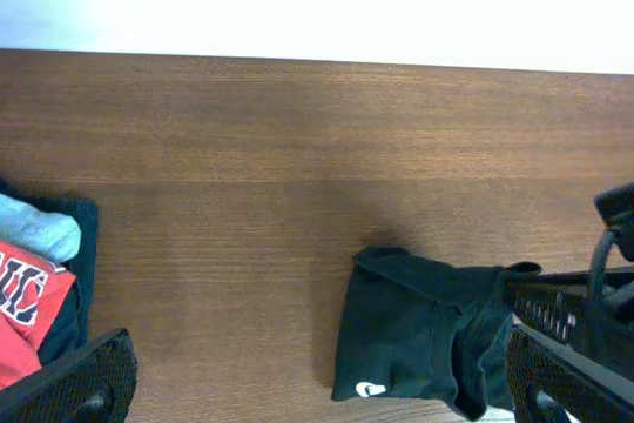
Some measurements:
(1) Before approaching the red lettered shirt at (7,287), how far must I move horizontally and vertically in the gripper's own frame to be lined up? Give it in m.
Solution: Go 0.211 metres to the left and 0.085 metres down.
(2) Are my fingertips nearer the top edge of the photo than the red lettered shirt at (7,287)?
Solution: No.
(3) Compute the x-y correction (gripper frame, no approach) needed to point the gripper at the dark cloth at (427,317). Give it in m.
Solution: The alignment correction needed for the dark cloth at (427,317) in the gripper frame is 0.096 metres to the right and 0.167 metres down.
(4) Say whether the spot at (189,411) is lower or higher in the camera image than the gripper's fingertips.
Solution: The spot at (189,411) is lower in the camera image.
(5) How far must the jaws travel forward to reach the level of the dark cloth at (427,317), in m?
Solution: Still 0.199 metres.
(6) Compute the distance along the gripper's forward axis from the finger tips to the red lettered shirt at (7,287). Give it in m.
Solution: 0.134 metres forward.
